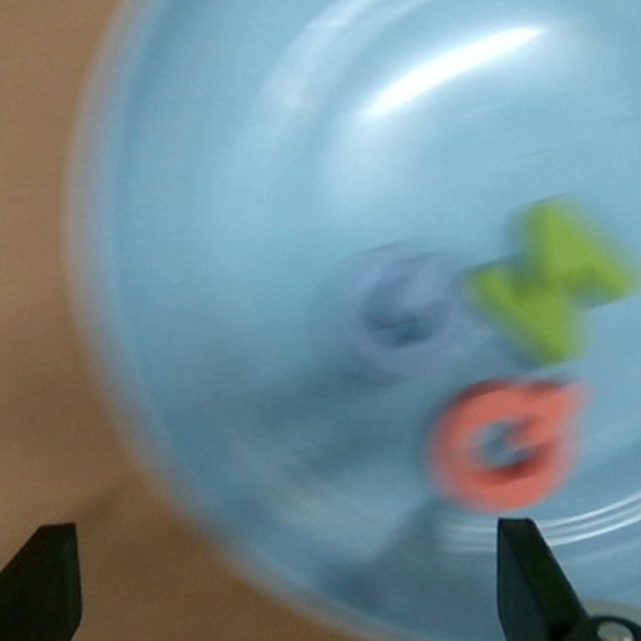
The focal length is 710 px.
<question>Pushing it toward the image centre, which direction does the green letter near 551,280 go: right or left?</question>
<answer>Left.</answer>
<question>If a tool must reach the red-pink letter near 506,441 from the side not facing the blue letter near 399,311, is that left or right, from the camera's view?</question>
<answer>Right.</answer>
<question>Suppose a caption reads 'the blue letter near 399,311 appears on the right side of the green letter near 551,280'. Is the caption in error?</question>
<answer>Yes.</answer>
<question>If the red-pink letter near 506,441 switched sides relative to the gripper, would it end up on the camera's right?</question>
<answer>No.</answer>
